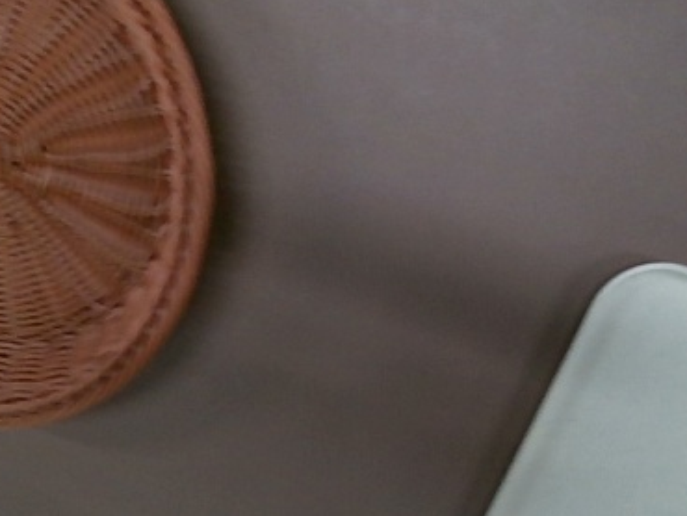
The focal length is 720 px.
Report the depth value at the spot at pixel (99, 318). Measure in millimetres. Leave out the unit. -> 409
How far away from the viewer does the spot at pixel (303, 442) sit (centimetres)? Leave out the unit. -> 42.3
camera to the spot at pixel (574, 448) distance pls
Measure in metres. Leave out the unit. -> 0.396
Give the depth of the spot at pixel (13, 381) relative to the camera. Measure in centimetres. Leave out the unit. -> 40.7
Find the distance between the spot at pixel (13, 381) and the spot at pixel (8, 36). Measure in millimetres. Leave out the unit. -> 190
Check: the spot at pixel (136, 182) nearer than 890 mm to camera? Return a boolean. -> True
